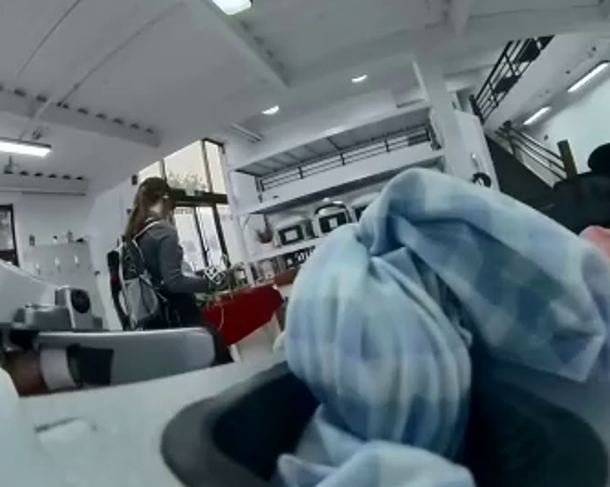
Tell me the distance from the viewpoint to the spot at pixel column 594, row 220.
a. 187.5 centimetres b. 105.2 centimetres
b
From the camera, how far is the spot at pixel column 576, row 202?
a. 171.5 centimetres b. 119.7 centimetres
b
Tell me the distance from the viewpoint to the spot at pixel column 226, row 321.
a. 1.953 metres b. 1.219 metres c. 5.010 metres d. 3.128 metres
a
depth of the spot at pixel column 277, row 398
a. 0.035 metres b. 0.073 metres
b
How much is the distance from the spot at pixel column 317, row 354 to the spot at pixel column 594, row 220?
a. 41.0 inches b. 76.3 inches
b
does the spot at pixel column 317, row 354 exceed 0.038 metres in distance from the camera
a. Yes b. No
a
